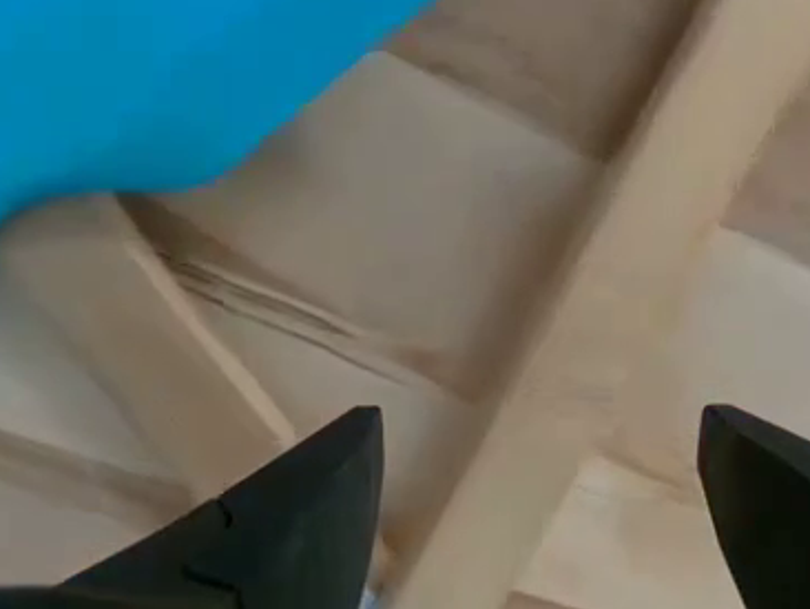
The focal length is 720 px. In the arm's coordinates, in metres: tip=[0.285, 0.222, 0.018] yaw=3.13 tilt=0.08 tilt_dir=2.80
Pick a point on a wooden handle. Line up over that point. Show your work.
Wooden handle: at (616, 308)
Spot straight below the gripper: (531, 349)
Offset right in the picture ≈ 0.016 m
Offset up in the picture ≈ 0.007 m
Picture right, in the arm's axes = (cos(yaw), sin(yaw)) = (cos(3.13), sin(3.13)) = (-1.000, 0.012)
Picture up, in the arm's axes = (-sin(yaw), cos(yaw)) = (-0.012, -1.000)
Move = offset right * picture right + offset up * picture up = 0.016 * (-1.000, 0.012) + 0.007 * (-0.012, -1.000) = (-0.016, -0.007) m
New position = tip + move = (0.285, 0.222) + (-0.016, -0.007) = (0.269, 0.215) m
Length of the move = sqrt((-0.016)^2 + (-0.007)^2) = 0.017 m
Lined up before the move (within 0.02 m)? 0.017 < 0.02, so yes
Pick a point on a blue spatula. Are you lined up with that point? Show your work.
Blue spatula: at (142, 89)
Spot straight below the gripper: (531, 349)
Offset right in the picture ≈ -0.055 m
Offset up in the picture ≈ 0.049 m
Picture right, in the arm's axes = (cos(yaw), sin(yaw)) = (cos(3.13), sin(3.13)) = (-1.000, 0.012)
Picture up, in the arm's axes = (-sin(yaw), cos(yaw)) = (-0.012, -1.000)
Move = offset right * picture right + offset up * picture up = -0.055 * (-1.000, 0.012) + 0.049 * (-0.012, -1.000) = (0.054, -0.050) m
New position = tip + move = (0.285, 0.222) + (0.054, -0.050) = (0.339, 0.172) m
Length of the move = sqrt(0.054^2 + (-0.050)^2) = 0.074 m
Lined up (within 0.02 m)? 0.074 >= 0.02, so no
